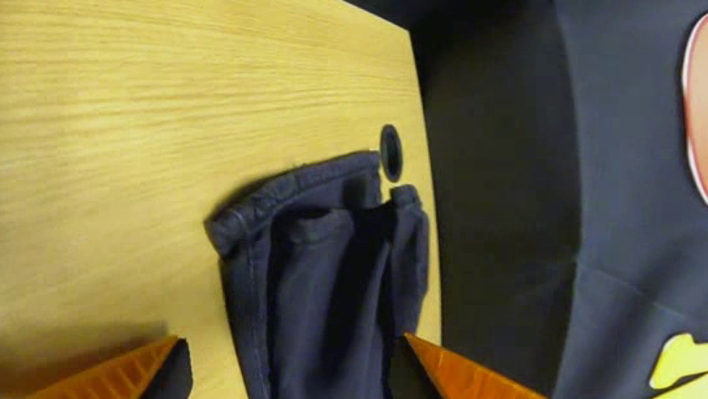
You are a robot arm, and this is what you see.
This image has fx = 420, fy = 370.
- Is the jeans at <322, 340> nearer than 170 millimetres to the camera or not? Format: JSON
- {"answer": false}
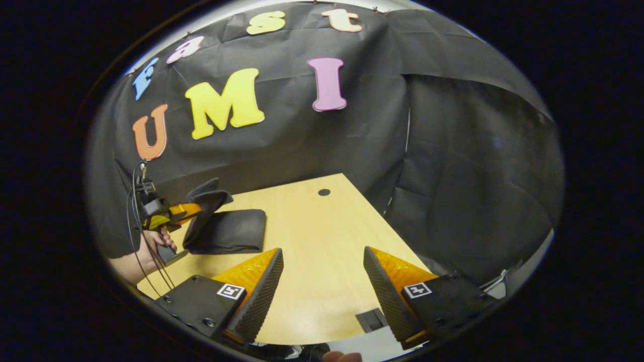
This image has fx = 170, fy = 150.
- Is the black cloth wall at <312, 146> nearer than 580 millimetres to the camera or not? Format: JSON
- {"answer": false}
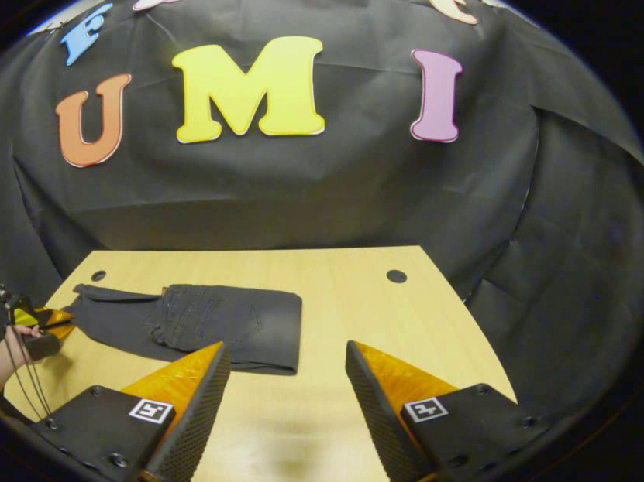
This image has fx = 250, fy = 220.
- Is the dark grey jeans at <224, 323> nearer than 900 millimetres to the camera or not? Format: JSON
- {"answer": true}
